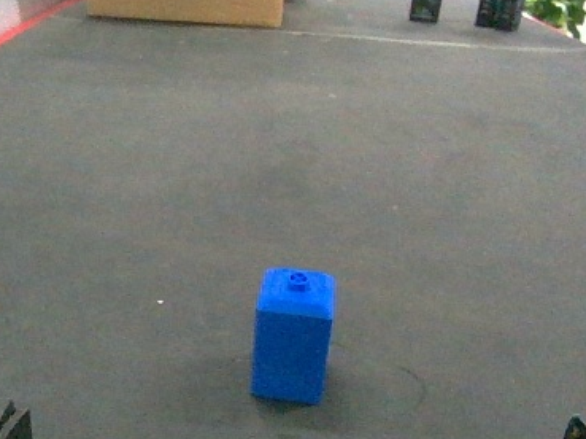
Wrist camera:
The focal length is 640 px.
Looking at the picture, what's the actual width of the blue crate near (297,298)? around 4.3 centimetres
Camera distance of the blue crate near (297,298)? around 37.3 centimetres
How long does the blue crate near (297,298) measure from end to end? around 8.1 centimetres
